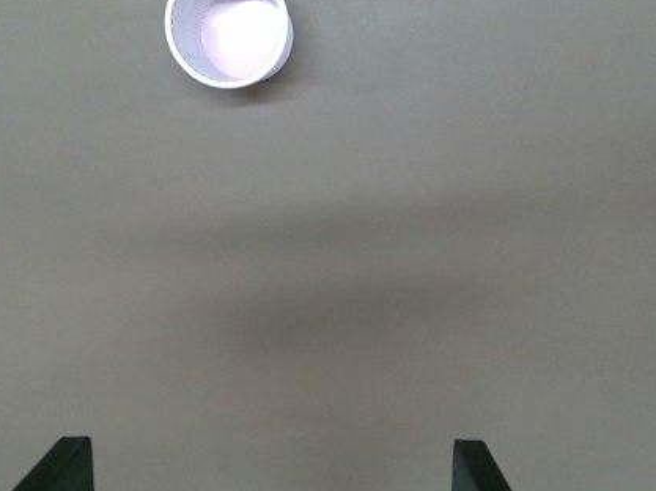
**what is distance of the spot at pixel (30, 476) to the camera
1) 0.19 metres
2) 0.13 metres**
2

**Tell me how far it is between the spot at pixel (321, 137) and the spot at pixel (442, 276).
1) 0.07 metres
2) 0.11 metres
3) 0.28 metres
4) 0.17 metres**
4

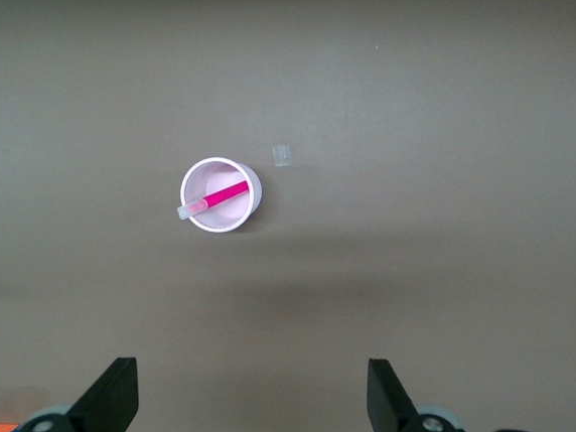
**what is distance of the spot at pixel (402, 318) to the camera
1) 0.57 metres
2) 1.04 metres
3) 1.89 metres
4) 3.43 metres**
1

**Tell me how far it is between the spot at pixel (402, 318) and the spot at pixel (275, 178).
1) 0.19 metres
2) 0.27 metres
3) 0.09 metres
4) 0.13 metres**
2

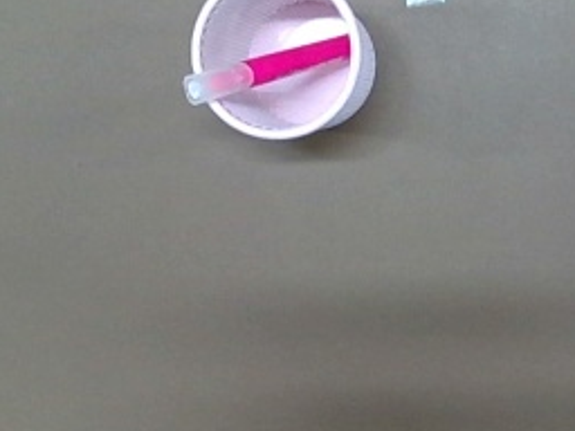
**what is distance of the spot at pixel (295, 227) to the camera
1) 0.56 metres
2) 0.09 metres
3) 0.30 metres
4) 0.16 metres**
1

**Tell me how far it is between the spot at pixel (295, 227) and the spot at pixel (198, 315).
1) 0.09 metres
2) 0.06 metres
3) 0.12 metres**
1

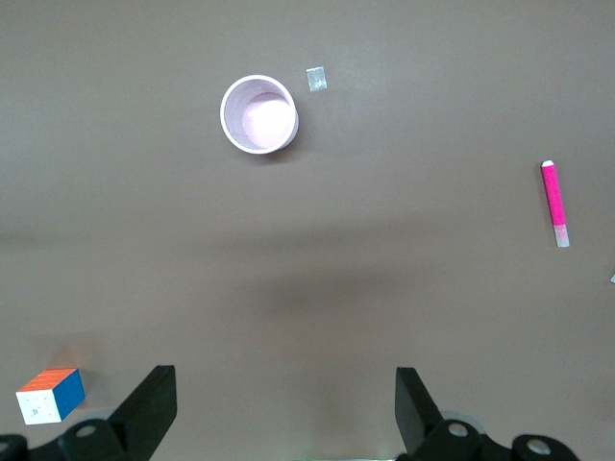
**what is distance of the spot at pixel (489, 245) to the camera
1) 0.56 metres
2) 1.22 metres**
1

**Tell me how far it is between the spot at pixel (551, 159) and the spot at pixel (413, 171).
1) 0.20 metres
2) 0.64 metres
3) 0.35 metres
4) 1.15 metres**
1

